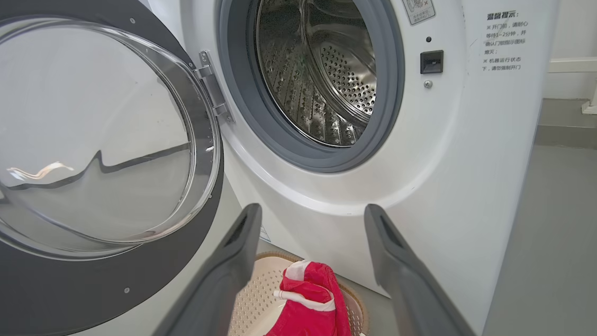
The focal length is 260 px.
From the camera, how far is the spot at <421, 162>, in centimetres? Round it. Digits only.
33
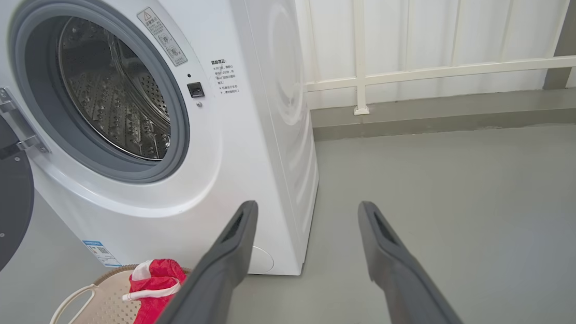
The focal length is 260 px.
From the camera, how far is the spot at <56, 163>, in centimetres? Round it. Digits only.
56
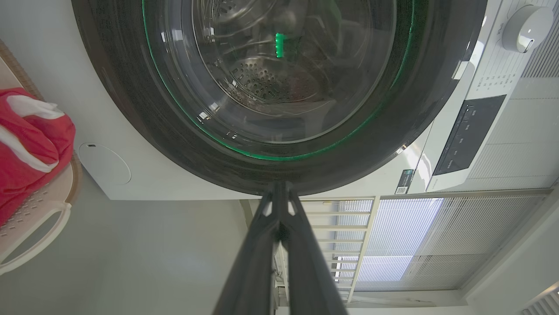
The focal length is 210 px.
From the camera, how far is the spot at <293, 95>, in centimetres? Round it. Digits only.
36
